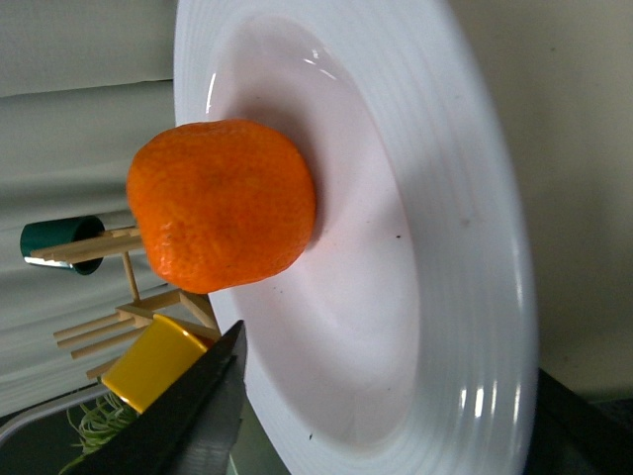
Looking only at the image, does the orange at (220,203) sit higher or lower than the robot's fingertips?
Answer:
higher
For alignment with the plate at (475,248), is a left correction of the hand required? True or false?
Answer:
false
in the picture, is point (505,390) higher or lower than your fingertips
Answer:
lower
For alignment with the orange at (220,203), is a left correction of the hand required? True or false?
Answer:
true
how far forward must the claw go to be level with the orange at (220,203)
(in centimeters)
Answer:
approximately 3.9 cm
